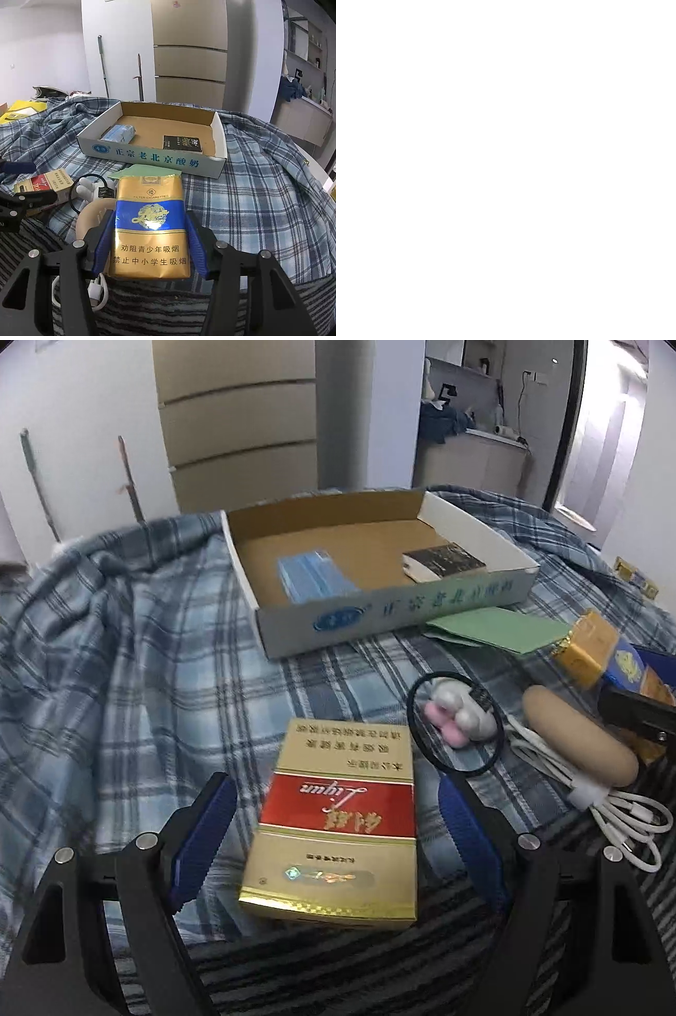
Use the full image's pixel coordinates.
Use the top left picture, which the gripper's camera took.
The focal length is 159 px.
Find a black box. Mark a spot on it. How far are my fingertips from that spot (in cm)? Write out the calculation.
Where the fingertips would meet: at (149, 216), depth ≈ 12.9 cm
Black box: at (182, 142), depth ≈ 25.5 cm
Ahead = object depth − fingertip depth = 25.5 − 12.9 = 12.6 cm
Right of the fingertips ≈ 5.6 cm
Down from the fingertips ≈ -8.5 cm
Distance = √(ahead² + right² + down²) = √(12.6² + 5.6² + (-8.5)²) = 16.2 cm
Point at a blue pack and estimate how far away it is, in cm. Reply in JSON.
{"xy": [120, 133], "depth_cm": 27.0}
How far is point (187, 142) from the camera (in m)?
0.255
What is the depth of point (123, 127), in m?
0.289
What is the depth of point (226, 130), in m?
0.330
